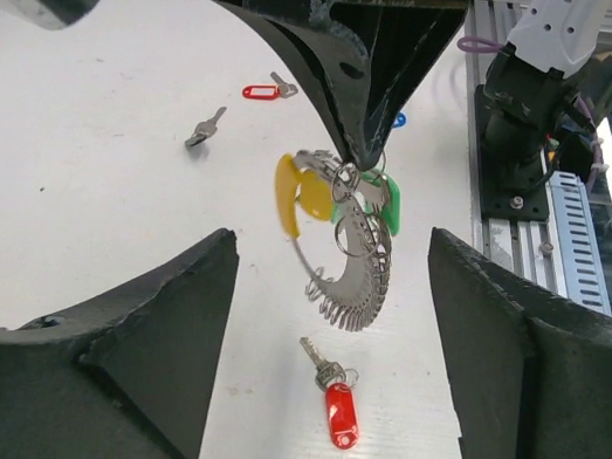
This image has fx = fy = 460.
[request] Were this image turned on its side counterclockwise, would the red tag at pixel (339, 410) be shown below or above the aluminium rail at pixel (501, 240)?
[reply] below
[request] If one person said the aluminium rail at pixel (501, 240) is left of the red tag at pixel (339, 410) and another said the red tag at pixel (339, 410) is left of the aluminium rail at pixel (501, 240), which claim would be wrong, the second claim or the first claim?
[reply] the first claim
